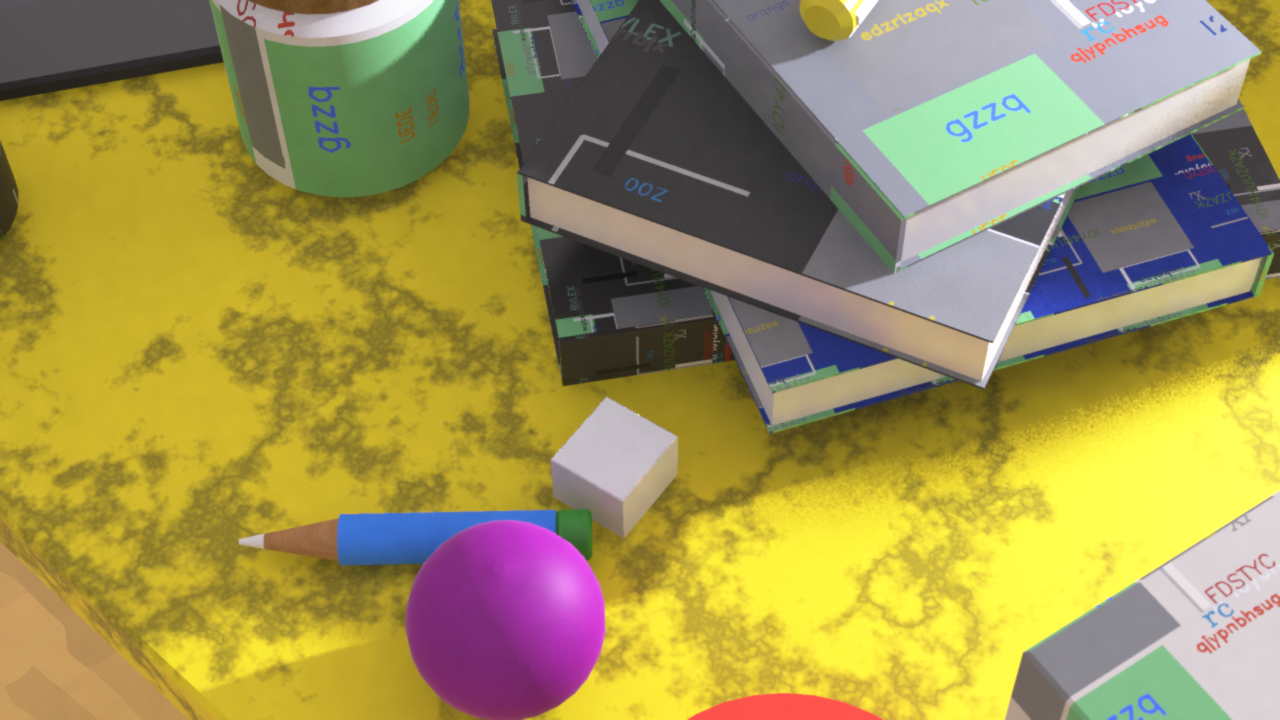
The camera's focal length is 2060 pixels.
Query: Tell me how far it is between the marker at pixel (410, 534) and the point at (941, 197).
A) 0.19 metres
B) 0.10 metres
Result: A
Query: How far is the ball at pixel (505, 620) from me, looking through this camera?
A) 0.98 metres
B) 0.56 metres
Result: B
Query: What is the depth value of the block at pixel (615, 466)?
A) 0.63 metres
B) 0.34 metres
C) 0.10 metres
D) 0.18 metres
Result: A
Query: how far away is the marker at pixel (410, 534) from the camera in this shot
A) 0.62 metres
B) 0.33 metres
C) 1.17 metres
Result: A
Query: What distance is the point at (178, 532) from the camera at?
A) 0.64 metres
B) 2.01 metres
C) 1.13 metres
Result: A
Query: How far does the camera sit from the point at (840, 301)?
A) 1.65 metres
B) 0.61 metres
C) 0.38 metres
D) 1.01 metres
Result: B
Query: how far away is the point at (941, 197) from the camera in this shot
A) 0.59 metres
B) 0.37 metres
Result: A
